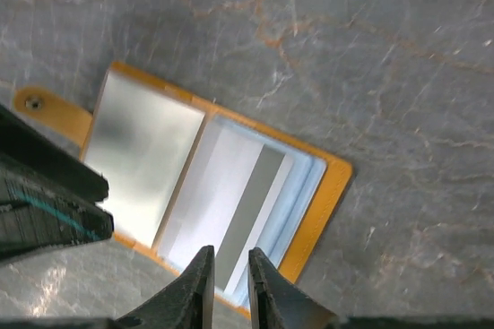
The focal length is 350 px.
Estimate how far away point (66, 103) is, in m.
0.218
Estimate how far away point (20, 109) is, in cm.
20.7
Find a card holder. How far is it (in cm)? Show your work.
Position in the image: (199, 176)
Edge pixels: (20, 91), (313, 247)
Span in the image = sqrt((313 - 20)^2 + (247 - 91)^2) = 332 px
True span ≈ 19.0 cm
Distance = focal length * true span / span in the image = 350 * 19.0 / 332 = 20.0 cm
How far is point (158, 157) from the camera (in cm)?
21.3
